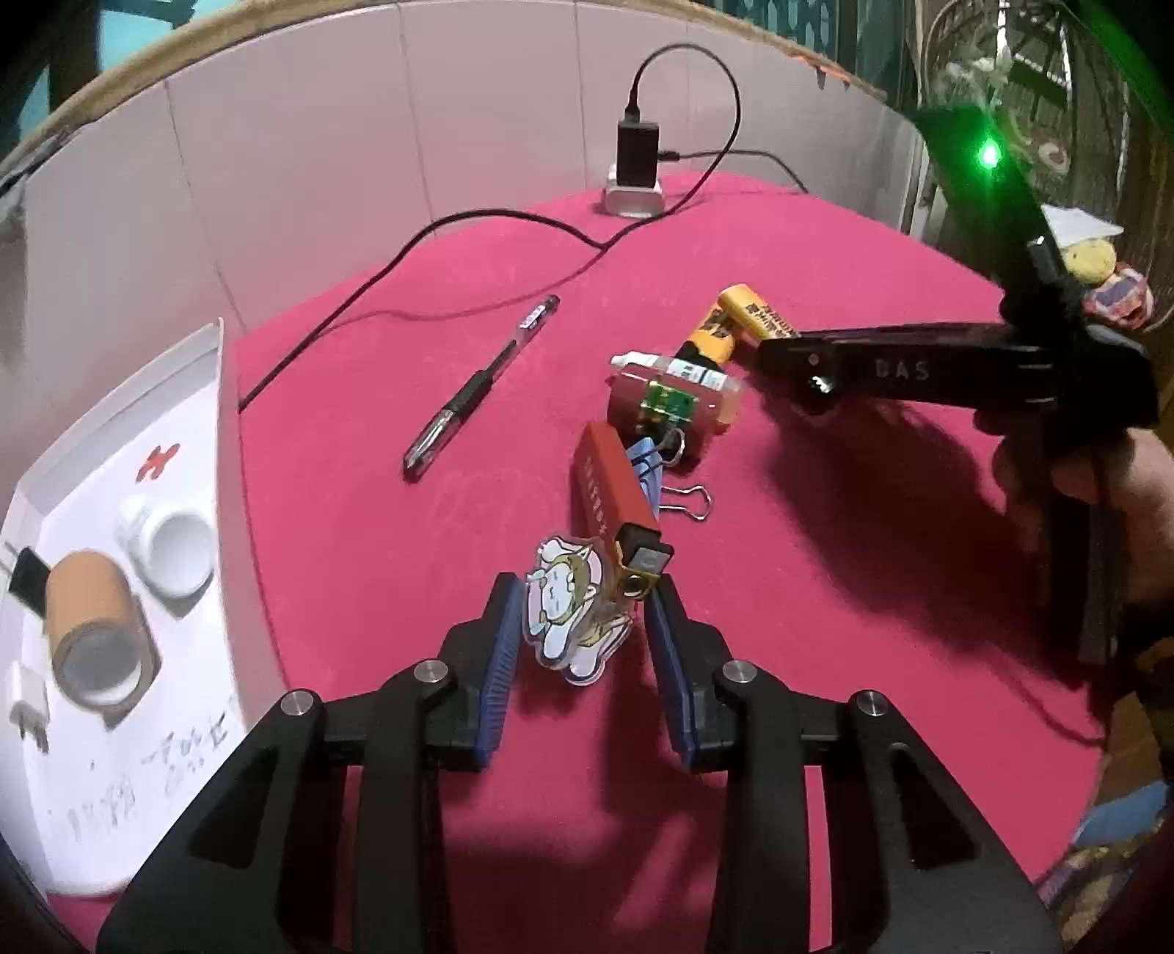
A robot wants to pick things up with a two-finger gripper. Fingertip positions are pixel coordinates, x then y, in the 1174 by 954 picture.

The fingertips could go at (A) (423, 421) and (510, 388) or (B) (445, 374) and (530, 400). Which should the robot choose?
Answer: B

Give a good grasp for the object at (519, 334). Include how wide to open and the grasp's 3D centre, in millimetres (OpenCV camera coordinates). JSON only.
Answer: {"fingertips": [[449, 379], [522, 385]], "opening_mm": 39, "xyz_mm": [-47, -49, 215]}

